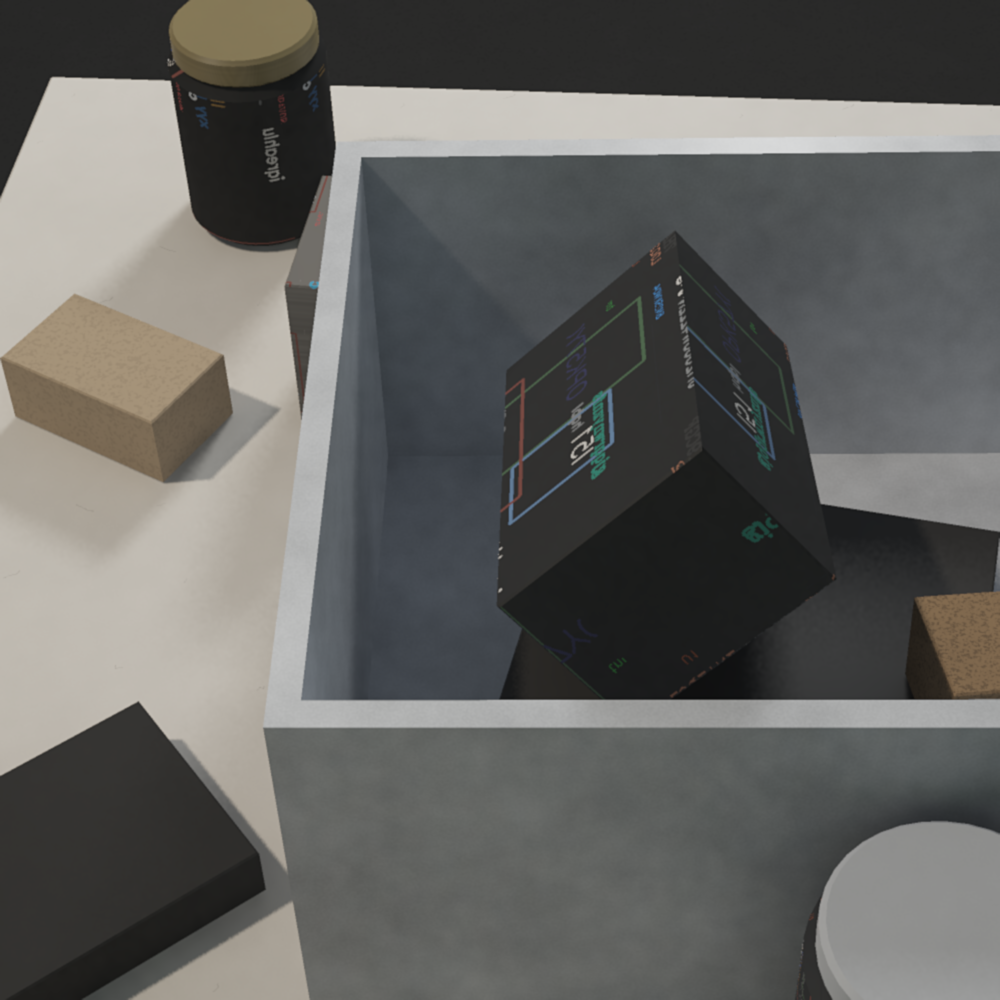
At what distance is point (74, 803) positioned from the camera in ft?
2.618

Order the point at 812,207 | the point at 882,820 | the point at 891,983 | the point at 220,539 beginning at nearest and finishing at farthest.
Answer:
the point at 891,983 → the point at 882,820 → the point at 812,207 → the point at 220,539

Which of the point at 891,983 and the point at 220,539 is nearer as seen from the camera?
the point at 891,983

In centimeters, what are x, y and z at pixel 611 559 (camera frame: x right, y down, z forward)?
(3.5, 1.9, 66.4)

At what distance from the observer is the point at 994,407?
3.049 feet

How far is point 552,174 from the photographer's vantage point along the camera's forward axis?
844mm

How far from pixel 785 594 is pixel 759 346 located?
0.137 meters

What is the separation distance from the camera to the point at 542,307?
89.3cm

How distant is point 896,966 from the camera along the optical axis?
0.610 m

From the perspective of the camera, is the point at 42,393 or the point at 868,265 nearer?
the point at 868,265

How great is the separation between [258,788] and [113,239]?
1.202ft

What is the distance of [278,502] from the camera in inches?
37.14

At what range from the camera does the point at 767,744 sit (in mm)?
638

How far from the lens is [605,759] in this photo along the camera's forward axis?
0.644 m

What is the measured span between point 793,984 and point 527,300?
31.2 centimetres

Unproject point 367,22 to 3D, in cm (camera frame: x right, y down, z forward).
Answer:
(-16.4, -59.0, 259.3)

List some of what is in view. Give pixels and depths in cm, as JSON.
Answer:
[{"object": "box", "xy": [118, 386], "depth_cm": 94.4}]

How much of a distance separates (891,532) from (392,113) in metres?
0.457
